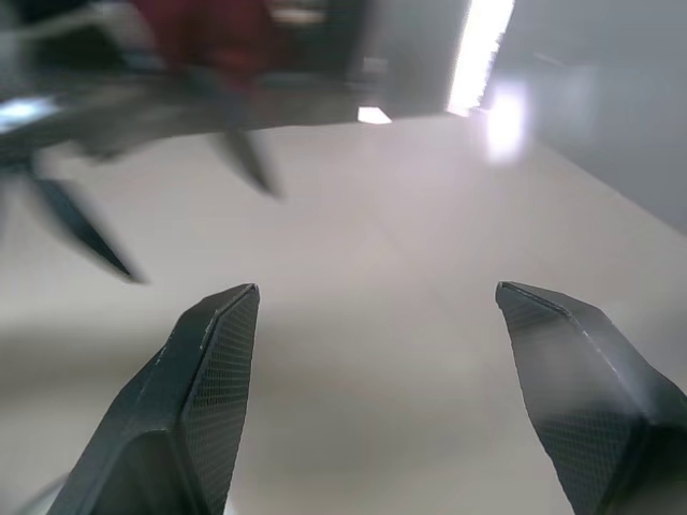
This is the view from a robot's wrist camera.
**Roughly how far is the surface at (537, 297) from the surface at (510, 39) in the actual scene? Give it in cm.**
101.5 centimetres

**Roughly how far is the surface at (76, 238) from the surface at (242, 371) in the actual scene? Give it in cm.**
15.7 centimetres

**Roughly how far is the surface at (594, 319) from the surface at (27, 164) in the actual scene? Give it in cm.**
20.9 centimetres

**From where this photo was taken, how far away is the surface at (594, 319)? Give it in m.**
About 0.074 metres.

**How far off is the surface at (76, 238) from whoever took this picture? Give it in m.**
It's roughly 0.200 metres from the lens.

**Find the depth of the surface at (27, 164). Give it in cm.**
Around 17.5 centimetres.

